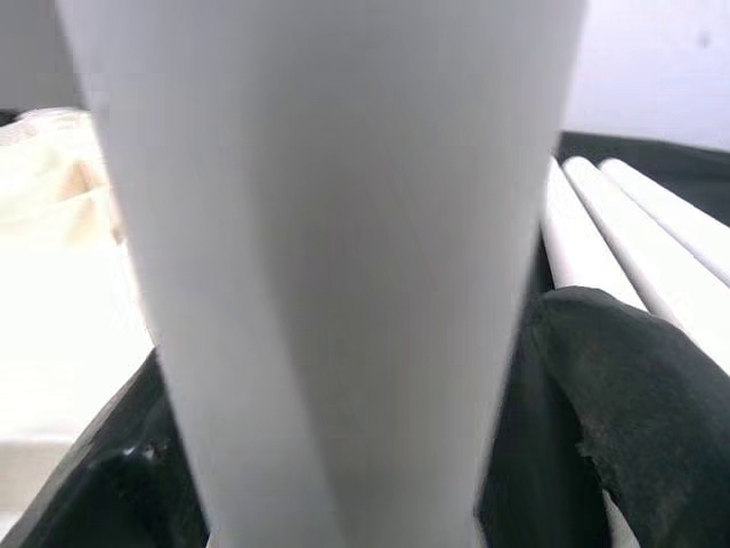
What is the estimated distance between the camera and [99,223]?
32.1cm

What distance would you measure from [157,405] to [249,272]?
0.023 metres

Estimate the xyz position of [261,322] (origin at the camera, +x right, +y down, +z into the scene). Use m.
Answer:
(-0.014, 0.007, 0.063)

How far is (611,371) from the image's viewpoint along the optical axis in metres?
0.069

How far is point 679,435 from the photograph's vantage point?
6.0 centimetres

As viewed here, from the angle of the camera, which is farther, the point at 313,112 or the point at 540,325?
the point at 540,325

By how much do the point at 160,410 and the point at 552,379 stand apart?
0.194 feet

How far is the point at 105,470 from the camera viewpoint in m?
0.058

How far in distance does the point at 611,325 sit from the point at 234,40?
0.064m

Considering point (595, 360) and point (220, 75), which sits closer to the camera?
point (220, 75)

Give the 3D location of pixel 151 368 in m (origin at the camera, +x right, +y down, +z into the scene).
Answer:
(-0.032, 0.015, 0.070)

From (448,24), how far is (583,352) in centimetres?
5.2

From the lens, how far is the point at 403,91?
0.169 feet

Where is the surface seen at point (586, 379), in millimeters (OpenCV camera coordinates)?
(35, 17, 73)

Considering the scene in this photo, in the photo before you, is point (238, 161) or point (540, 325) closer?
point (238, 161)

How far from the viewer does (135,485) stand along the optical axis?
0.197 feet

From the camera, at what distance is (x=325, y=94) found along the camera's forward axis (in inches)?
2.03

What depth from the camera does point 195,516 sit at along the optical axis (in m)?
0.065

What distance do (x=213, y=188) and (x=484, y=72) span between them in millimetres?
35

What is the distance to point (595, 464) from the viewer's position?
0.238ft
